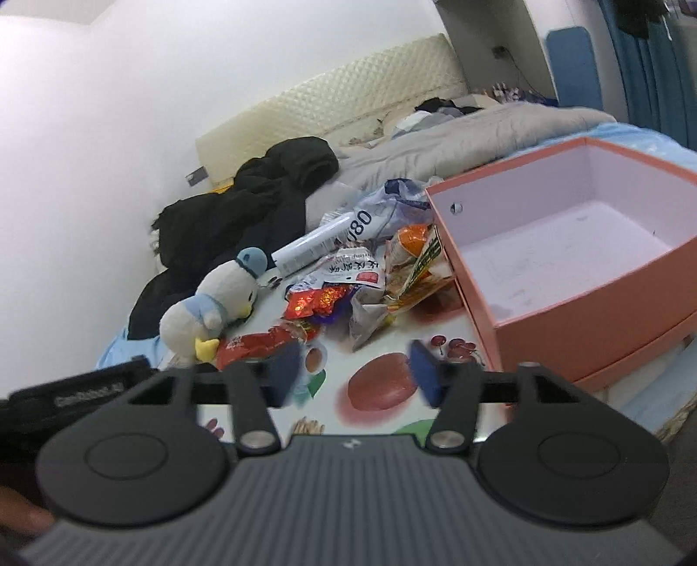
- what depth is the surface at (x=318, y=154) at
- That's 0.863m.
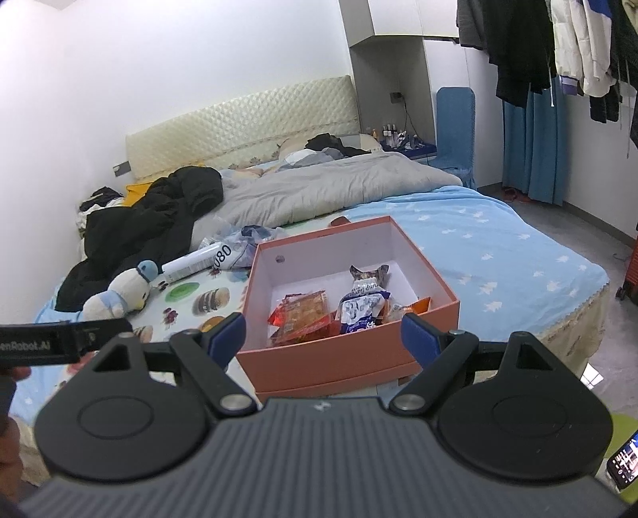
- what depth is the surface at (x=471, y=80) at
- That's 1.763m.
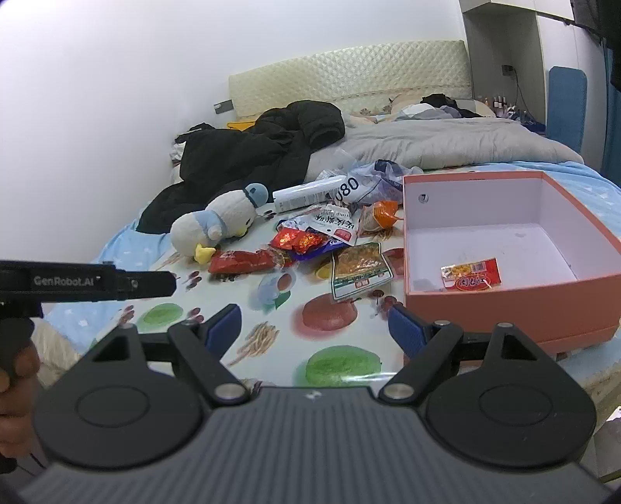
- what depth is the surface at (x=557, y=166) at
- That's 0.653m.
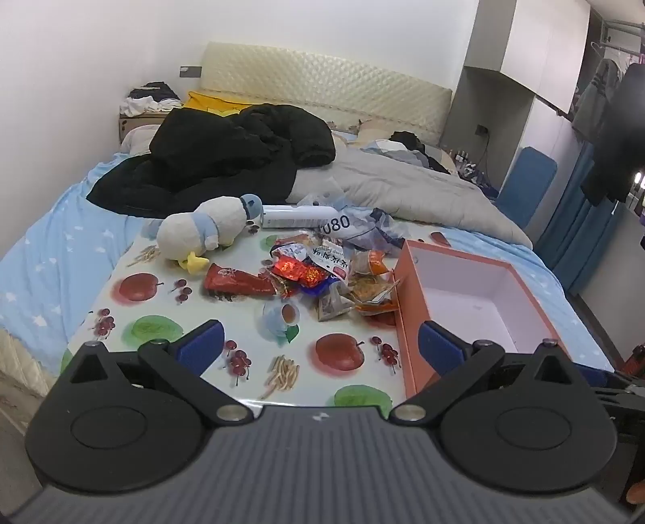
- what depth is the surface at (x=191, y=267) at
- That's 0.564m.
